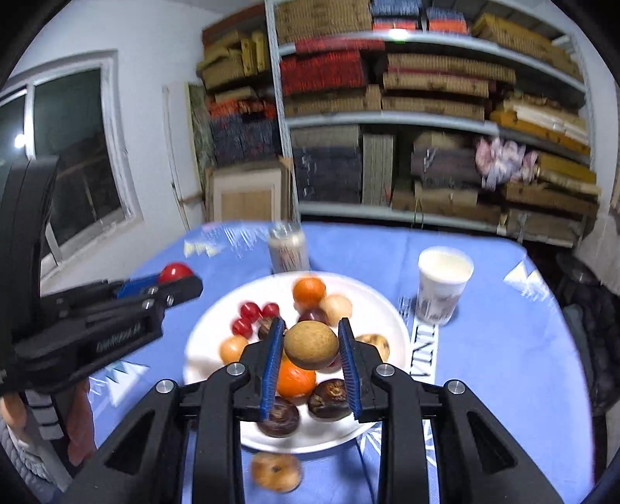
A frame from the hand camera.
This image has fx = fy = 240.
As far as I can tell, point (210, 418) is 5.3 centimetres from the camera.
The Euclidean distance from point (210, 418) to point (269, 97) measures 204.7 centimetres.
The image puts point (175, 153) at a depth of 123.8 centimetres.
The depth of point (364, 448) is 16.9 centimetres.
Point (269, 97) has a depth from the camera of 154.2 centimetres.
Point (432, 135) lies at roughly 94.9 centimetres from the camera.
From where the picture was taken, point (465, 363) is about 22.4 centimetres away.
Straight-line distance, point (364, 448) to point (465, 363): 15.5 centimetres.
